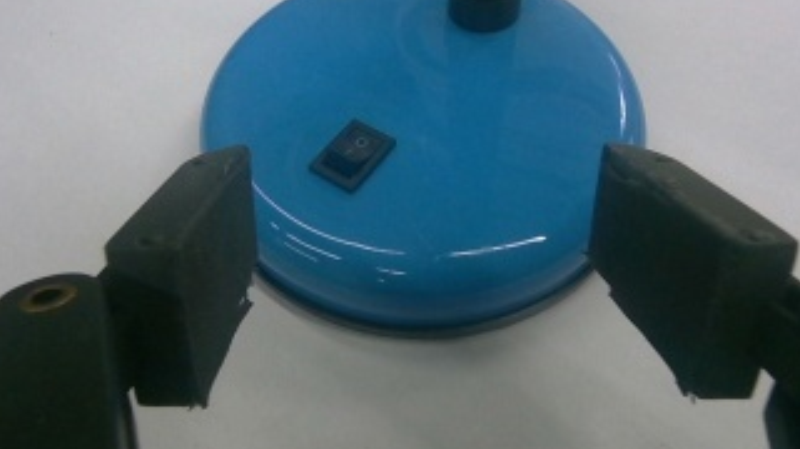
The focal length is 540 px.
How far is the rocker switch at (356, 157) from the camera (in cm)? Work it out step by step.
True span ~ 1.5 cm
Endpoints: (333, 137), (371, 171)
Span in pixels = sqrt((371 - 333)**2 + (171 - 137)**2) = 51 px
Distance = focal length * true span / span in pixels = 540 * 1.5 / 51 = 15.9 cm
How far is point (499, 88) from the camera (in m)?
0.164
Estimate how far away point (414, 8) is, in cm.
18.5
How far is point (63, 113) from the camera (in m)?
0.198
